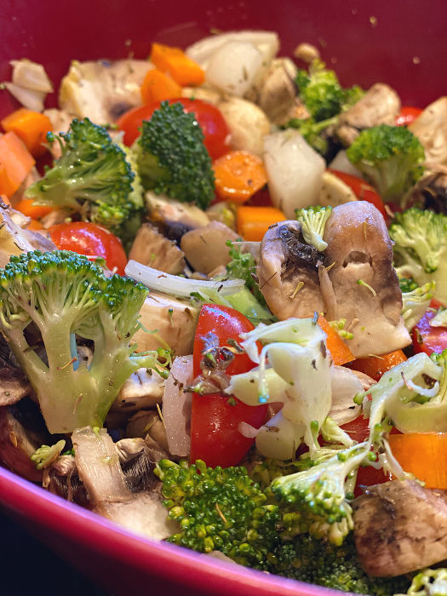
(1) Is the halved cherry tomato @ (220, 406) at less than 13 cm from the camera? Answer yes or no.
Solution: No.
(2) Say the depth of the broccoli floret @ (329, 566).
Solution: 17.3 cm.
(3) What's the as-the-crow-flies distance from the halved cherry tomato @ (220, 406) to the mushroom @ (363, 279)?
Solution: 4.1 cm.
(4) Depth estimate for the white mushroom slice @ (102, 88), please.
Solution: 27.8 cm.
